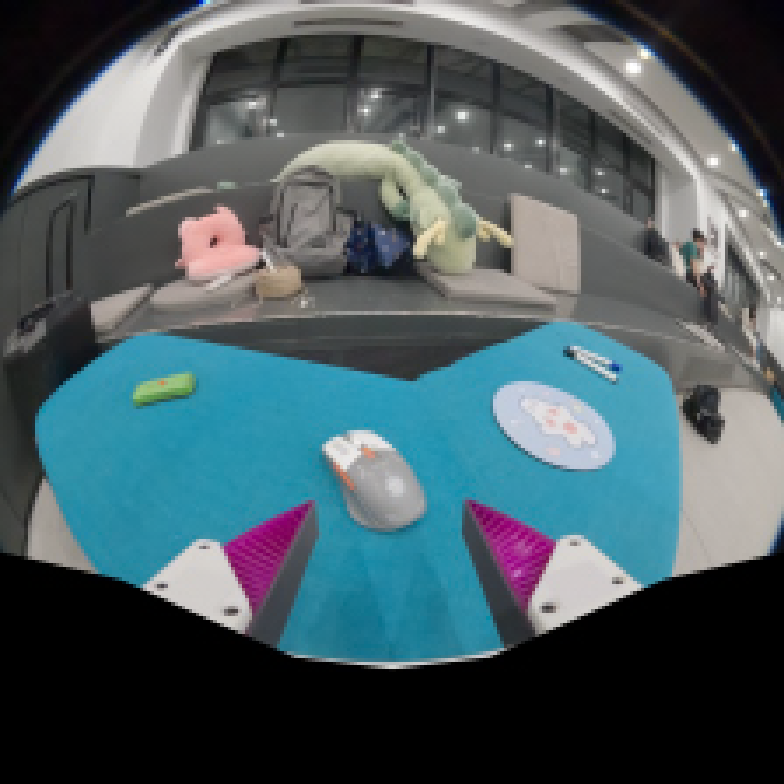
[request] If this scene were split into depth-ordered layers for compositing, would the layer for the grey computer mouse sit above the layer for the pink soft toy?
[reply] Yes
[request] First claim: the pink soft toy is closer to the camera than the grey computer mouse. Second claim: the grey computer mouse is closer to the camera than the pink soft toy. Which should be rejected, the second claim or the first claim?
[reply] The first claim
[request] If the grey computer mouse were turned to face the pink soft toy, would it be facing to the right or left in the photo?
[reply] Left
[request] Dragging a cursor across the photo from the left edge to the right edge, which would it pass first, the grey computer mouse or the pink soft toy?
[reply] The pink soft toy
